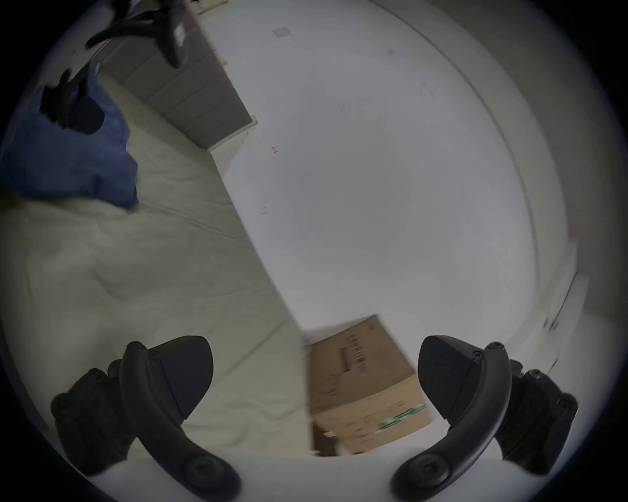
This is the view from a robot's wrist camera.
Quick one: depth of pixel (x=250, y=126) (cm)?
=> Around 98.3 cm.
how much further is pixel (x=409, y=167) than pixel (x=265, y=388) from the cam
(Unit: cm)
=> Looks like 58.3 cm.
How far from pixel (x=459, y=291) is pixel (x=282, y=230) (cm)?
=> They're about 131.4 cm apart.
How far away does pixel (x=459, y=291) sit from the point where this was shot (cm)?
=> 106.5 cm or so.
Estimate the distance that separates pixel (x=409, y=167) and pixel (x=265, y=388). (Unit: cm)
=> About 135.5 cm.
